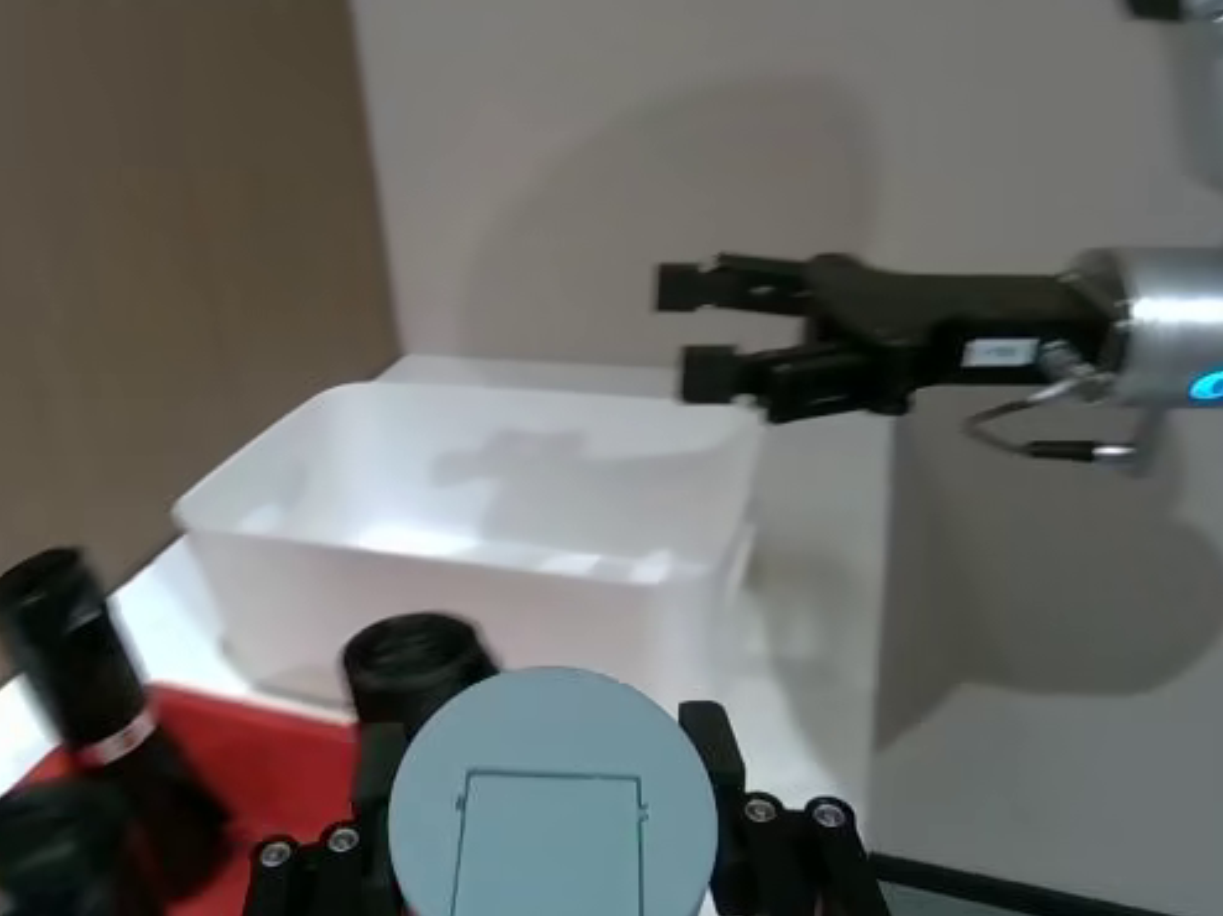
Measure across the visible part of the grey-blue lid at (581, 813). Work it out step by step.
True span ≈ 5.2 cm
Endpoints: (386, 828), (715, 803)
Span in pixels = √((715 − 386)² + (828 − 803)²) = 330 px
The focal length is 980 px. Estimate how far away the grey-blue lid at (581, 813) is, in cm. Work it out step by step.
Depth = focal length × true span / span in pixels = 980 × 5.2 / 330 = 15.4 cm
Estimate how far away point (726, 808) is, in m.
0.160
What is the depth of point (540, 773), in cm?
15.7
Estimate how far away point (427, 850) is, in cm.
15.2
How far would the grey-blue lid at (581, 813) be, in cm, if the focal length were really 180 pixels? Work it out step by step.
Depth = focal length × true span / span in pixels = 180 × 5.2 / 330 = 2.8 cm
